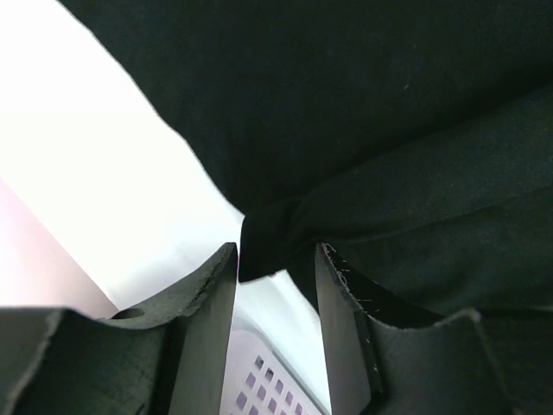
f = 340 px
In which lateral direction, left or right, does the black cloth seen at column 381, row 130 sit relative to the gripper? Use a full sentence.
To grasp the black cloth, the jaws have to slide right.

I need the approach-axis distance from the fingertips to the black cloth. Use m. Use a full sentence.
Along where the gripper points, the separation between its tips and the black cloth is 0.023 m.

